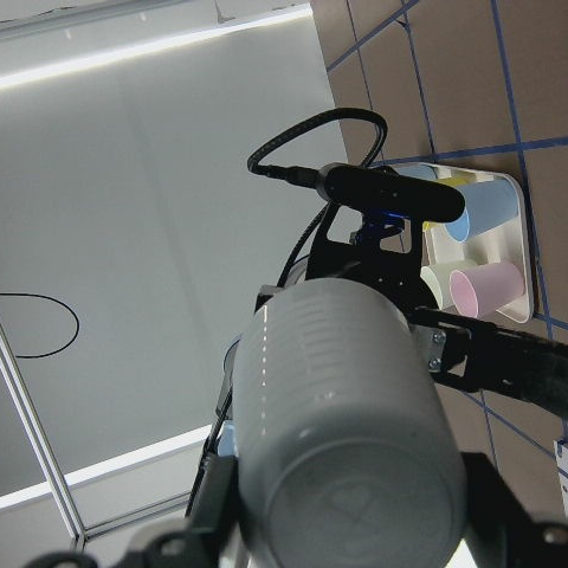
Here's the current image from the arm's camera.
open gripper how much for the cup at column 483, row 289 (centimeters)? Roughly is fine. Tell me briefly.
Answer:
To fit around the cup at column 483, row 289, the fingers should spread 6 centimeters.
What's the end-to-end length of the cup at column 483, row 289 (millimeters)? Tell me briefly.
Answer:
Judging from the image, the cup at column 483, row 289 is about 103 millimeters long.
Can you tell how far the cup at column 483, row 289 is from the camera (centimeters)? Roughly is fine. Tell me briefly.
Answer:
The cup at column 483, row 289 has a depth from the camera of 76 centimeters.
